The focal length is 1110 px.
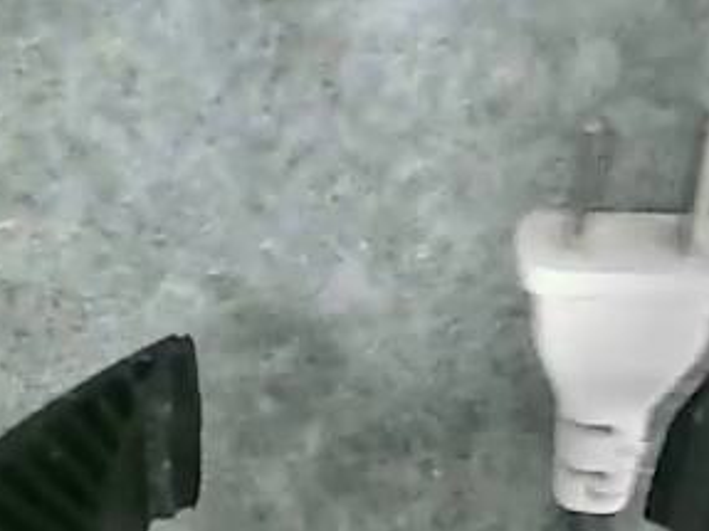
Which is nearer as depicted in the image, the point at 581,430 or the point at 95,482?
the point at 95,482

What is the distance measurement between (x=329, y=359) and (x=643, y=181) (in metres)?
0.04

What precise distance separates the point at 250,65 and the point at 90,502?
0.05 meters

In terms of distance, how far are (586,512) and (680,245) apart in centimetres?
4.1

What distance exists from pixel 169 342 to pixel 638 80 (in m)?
0.06

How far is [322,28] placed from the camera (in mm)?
118

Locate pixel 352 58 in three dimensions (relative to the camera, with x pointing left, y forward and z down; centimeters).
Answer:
(0.0, 12.0, -2.3)

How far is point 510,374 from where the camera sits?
0.14 m

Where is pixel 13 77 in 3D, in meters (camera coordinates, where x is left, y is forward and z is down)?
(0.037, 0.118, -0.020)

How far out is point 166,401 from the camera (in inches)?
4.51

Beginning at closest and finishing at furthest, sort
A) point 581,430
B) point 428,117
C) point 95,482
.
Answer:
point 95,482 < point 428,117 < point 581,430

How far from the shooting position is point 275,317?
135 mm

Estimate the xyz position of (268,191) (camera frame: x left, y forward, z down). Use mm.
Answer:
(10, 127, -9)

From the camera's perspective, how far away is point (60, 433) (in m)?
0.11

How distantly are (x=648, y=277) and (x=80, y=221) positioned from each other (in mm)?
68

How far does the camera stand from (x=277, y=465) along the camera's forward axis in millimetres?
147

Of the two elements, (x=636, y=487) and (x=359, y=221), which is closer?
(x=359, y=221)

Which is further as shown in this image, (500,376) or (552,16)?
(500,376)

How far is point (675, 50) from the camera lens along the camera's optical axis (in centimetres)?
12.2

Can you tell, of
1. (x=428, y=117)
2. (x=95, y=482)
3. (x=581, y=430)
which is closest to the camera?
(x=95, y=482)

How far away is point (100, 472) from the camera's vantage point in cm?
10.5

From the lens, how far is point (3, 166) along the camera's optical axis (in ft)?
0.41
